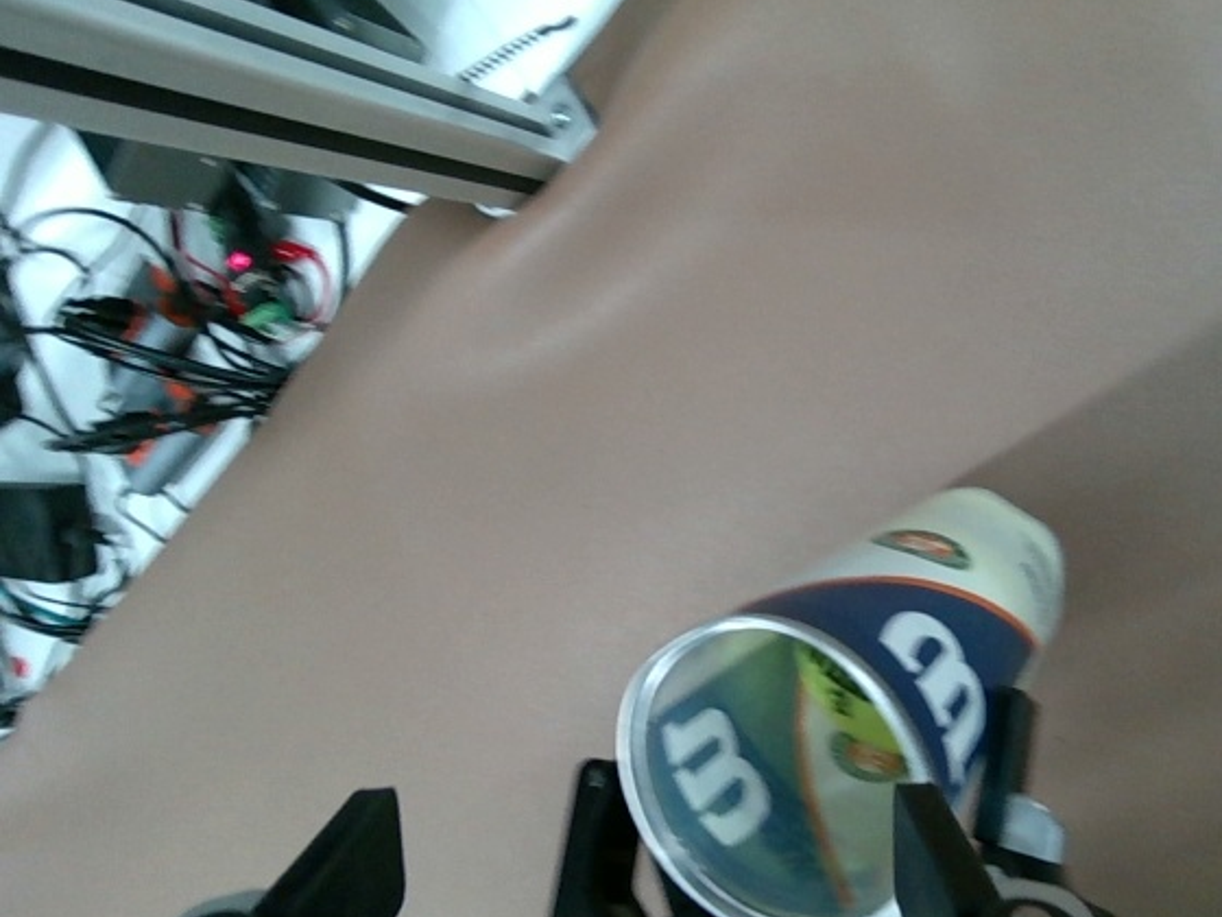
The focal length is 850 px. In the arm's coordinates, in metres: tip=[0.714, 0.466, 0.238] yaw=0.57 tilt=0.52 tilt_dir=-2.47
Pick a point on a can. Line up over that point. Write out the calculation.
Can: pixel (773, 728)
Spot straight below the gripper: (695, 760)
Error right in the image ~ 0.012 m
Error up in the image ~ 0.003 m
Image right, in the arm's axes = (cos(yaw), sin(yaw)) = (cos(0.57), sin(0.57)) = (0.842, 0.540)
Image up, in the arm's axes = (-sin(yaw), cos(yaw)) = (-0.540, 0.842)
Move = error right * image right + error up * image up = 0.012 * (0.842, 0.540) + 0.003 * (-0.540, 0.842) = (0.008, 0.009) m
Target = tip + move = (0.714, 0.466) + (0.008, 0.009) = (0.722, 0.475) m
Length of the move = sqrt(0.008**2 + 0.009**2) = 0.012 m
Lined up to begin with (within 0.02 m)? 0.012 < 0.02, so yes
